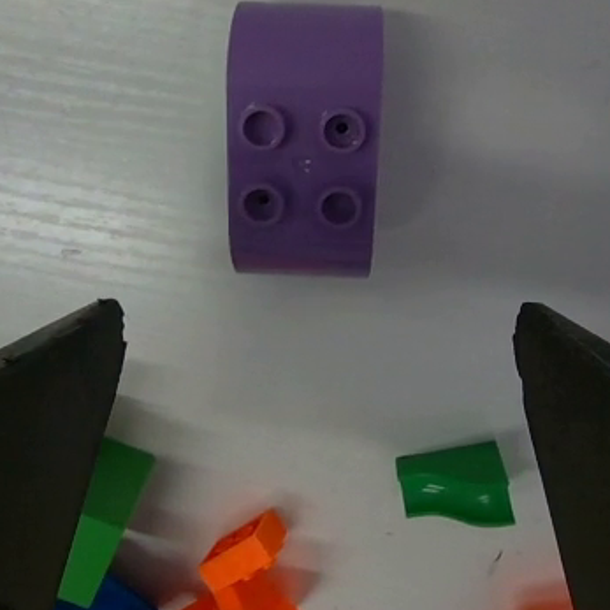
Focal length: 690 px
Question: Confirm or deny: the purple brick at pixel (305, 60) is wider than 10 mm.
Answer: Yes.

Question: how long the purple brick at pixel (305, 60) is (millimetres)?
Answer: Roughly 58 mm.

